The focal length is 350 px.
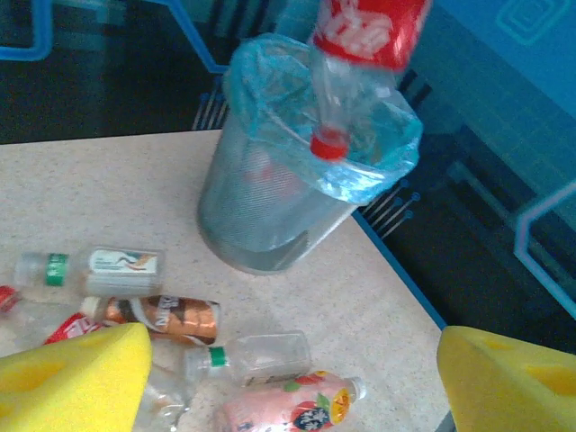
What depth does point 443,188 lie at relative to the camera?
0.686 meters

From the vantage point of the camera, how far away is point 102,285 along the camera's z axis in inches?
16.72

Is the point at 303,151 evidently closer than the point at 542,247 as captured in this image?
Yes

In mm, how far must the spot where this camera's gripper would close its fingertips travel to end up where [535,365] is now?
54

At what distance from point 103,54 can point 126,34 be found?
0.147 ft

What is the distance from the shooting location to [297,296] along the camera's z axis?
23.60 inches

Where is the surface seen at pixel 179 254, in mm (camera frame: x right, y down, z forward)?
(-169, 60, 546)

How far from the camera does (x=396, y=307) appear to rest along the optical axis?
691 mm

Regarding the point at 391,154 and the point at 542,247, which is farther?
the point at 542,247

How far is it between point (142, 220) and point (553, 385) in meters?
0.559

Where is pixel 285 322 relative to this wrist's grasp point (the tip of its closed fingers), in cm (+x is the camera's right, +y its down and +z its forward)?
(-0.5, 13.6, 46.3)

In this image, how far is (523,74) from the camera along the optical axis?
0.553 meters

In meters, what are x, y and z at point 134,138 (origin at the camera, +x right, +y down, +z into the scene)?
(-0.286, -0.144, 0.650)

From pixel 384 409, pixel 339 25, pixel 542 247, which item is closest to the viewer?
pixel 339 25

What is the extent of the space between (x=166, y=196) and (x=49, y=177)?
0.560 feet

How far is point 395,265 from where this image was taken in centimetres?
78.3

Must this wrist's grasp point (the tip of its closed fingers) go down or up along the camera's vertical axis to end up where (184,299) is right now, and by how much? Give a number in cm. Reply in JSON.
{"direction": "down", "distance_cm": 7.3}

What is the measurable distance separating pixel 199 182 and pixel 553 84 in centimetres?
60.2

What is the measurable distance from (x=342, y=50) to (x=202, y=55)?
0.468 m

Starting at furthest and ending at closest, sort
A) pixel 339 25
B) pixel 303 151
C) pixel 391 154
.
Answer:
pixel 391 154 → pixel 303 151 → pixel 339 25

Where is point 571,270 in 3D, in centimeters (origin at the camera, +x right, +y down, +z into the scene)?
(46.1, 8.9, 56.5)

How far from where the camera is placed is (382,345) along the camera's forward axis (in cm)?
61.6

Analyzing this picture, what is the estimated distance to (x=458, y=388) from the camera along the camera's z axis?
0.272ft

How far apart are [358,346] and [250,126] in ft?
1.363

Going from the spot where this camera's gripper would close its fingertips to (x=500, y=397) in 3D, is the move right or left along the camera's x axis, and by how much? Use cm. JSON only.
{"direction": "right", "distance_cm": 4.0}

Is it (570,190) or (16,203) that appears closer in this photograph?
(16,203)

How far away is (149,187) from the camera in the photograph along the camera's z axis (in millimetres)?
597
